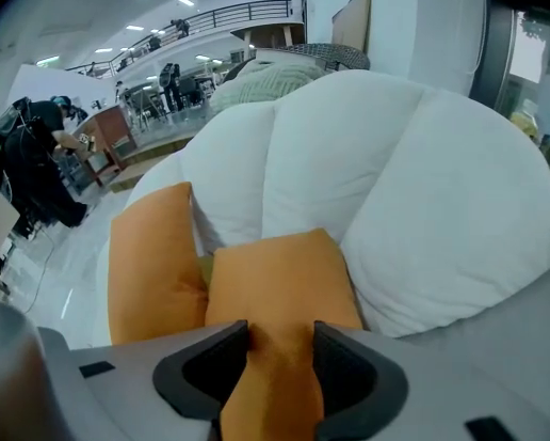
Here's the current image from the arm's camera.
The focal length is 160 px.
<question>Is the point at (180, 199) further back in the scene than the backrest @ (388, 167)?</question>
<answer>yes</answer>
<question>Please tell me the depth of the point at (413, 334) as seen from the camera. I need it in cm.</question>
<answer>10.9 centimetres</answer>
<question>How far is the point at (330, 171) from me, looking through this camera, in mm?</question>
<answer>210 millimetres</answer>
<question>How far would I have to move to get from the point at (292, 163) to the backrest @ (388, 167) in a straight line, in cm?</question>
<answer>13.6 centimetres</answer>
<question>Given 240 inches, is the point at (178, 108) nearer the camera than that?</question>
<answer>yes</answer>
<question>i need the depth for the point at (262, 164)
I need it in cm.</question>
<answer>29.8 centimetres</answer>
